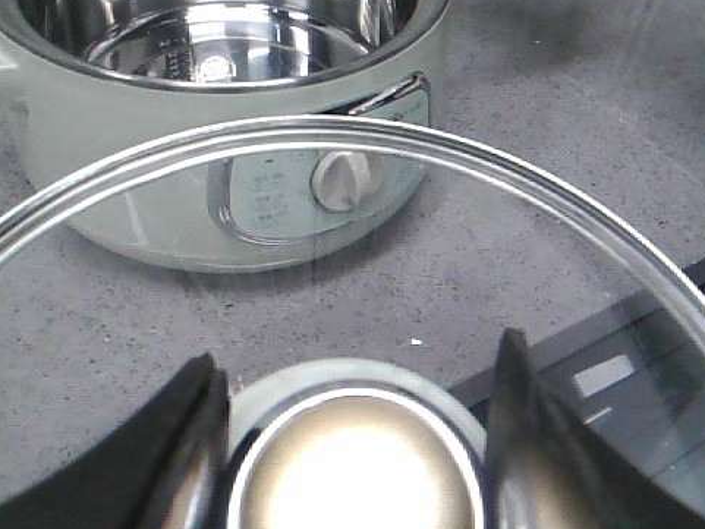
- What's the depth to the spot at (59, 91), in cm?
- 31.0 centimetres
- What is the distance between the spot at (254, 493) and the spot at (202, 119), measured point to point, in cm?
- 22.5 centimetres
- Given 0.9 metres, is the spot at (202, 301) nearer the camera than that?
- yes
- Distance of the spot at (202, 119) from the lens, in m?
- 0.304 metres
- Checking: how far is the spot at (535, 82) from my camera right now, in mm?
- 539 millimetres
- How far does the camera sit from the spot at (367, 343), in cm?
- 37.6 centimetres
